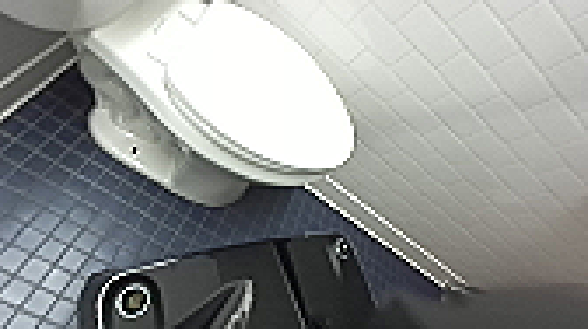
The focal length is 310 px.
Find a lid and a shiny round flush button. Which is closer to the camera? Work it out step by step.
Lid: pixel (253, 89), depth ≈ 65.8 cm
Shiny round flush button: pixel (134, 299), depth ≈ 57.5 cm
Compare the depths: 57.5 < 65.8
Closer to the camera: shiny round flush button
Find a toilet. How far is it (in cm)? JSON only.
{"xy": [218, 117], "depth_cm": 57.8}
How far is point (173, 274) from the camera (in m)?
0.631
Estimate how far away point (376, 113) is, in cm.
92.4
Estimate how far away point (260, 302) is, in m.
0.722
